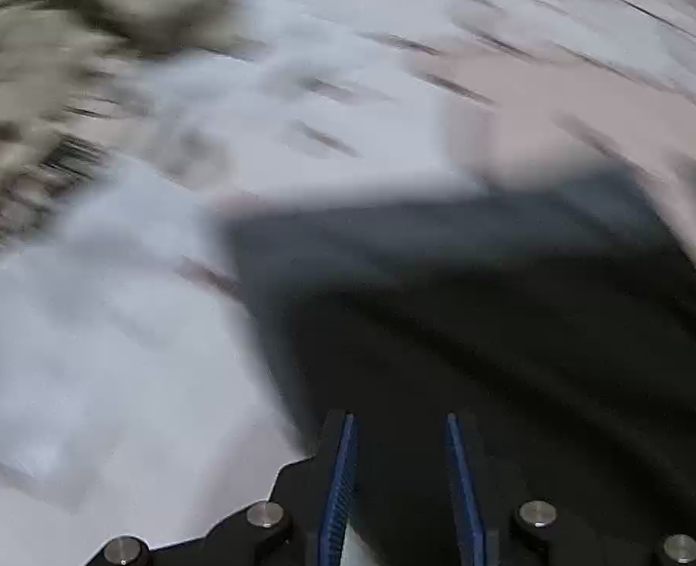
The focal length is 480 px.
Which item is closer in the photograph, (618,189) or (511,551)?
(511,551)

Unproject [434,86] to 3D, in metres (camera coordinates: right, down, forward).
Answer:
(0.060, -0.143, 0.319)

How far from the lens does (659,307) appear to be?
205mm

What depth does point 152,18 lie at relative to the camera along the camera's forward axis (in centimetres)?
27.8

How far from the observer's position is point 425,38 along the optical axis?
1.181 ft

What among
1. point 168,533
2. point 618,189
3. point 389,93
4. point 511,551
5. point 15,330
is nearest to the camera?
point 511,551

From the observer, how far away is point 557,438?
17.4 cm

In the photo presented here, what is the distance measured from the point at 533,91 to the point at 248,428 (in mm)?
301

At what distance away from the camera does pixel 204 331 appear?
0.719ft

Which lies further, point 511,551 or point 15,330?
point 15,330

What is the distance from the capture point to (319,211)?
0.843 ft

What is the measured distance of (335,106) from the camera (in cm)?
30.8

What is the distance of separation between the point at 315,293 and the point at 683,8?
668mm

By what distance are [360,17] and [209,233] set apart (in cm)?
26.5

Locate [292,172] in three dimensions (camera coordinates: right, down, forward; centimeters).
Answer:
(-3.3, -6.5, 27.5)

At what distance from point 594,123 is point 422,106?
0.419ft

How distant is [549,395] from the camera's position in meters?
0.18

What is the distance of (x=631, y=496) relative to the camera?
15.7 cm

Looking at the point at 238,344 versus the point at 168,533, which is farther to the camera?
the point at 238,344

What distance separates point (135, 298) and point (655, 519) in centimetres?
26.6

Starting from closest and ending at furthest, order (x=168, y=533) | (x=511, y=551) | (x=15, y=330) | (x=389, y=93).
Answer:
(x=511, y=551) → (x=168, y=533) → (x=15, y=330) → (x=389, y=93)

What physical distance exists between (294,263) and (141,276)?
8.2 centimetres

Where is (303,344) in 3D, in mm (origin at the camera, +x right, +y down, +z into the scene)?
(-20, 27, 211)
